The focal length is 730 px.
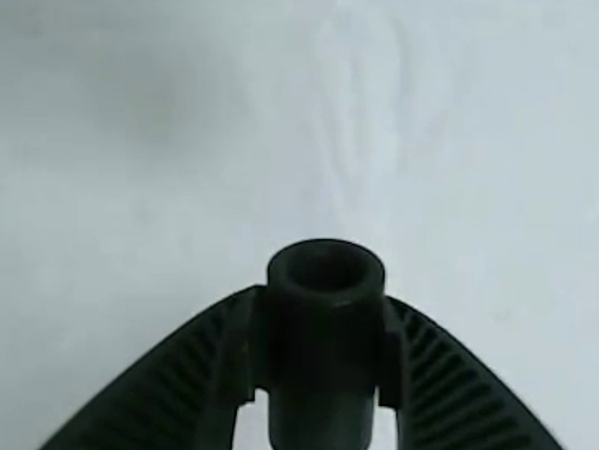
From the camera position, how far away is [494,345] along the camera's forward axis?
207 millimetres

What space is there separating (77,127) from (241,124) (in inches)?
1.67

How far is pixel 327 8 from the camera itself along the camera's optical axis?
18.0 cm

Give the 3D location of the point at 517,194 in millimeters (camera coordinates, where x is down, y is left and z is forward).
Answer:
(-8, -58, 193)

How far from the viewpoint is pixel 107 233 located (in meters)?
0.202

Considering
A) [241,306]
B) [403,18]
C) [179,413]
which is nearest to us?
[179,413]

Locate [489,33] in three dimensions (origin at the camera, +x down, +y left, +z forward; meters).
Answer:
(-0.048, -0.048, 0.180)

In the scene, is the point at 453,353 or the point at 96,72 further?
the point at 96,72

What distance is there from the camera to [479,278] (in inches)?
7.89

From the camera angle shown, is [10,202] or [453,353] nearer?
[453,353]

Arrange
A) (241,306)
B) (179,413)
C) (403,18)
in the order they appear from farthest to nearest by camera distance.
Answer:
(403,18)
(241,306)
(179,413)

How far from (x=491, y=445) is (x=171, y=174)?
12.5 centimetres

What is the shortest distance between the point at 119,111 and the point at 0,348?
3.07 inches

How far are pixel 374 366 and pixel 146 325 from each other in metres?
0.096

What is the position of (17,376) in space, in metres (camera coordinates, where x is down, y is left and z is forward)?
(0.043, 0.081, 0.217)

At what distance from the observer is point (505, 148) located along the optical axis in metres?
0.189

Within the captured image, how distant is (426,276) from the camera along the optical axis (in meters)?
0.201

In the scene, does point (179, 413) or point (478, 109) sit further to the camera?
point (478, 109)

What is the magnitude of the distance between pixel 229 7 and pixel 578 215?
0.106 metres

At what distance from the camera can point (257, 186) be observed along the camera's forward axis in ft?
0.642

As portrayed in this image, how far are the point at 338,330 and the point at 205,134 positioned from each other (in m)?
0.085

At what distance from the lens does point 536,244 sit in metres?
0.197

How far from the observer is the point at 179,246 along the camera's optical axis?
0.202 m
